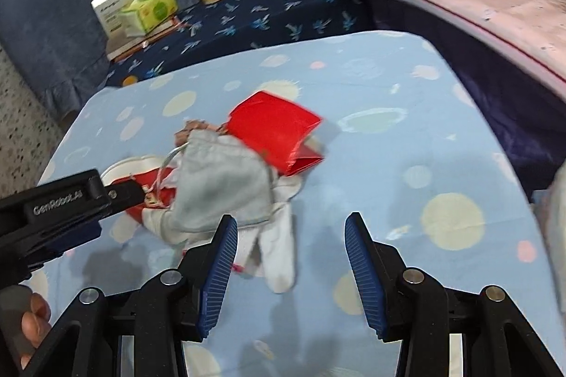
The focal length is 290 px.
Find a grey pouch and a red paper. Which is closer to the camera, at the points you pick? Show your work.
Grey pouch: at (223, 177), depth ≈ 21.9 cm
Red paper: at (272, 125), depth ≈ 24.6 cm
Compare the depths: 21.9 < 24.6
Answer: grey pouch
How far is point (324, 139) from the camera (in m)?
0.281
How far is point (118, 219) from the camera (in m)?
0.263
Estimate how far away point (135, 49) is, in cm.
66.9
